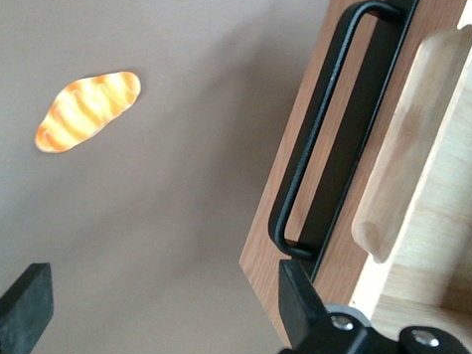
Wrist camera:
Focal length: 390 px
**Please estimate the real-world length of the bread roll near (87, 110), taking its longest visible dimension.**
14.2 centimetres.

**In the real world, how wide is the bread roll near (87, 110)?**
6.6 centimetres.

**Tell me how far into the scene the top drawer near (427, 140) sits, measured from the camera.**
20.5 centimetres.

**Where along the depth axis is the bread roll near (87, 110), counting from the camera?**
45.0 centimetres.

